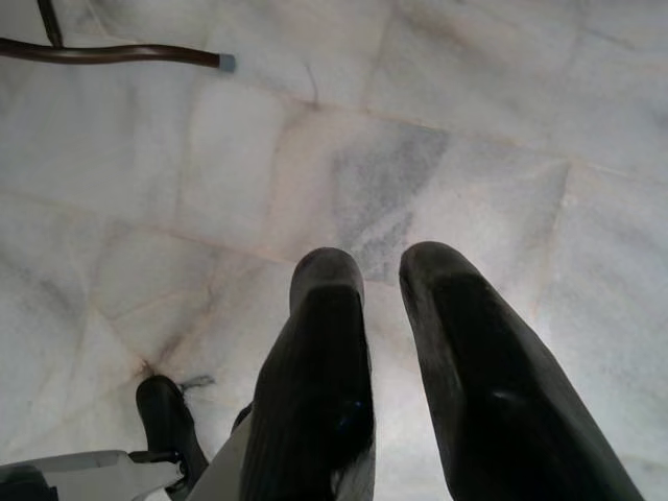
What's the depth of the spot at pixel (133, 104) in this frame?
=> Approximately 0.70 metres
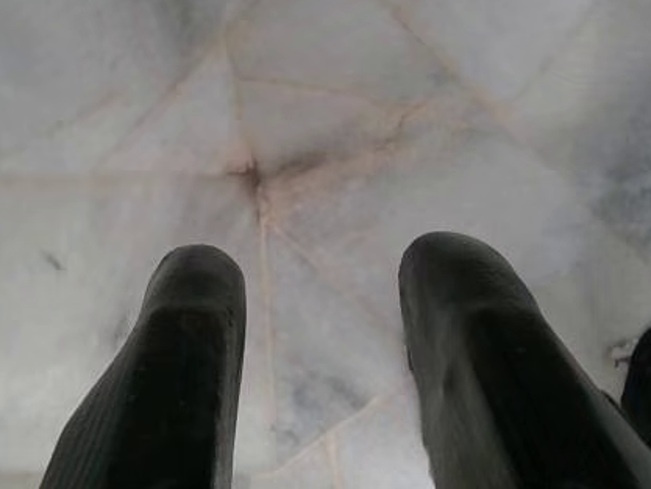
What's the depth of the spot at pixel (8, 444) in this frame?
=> Approximately 0.66 metres
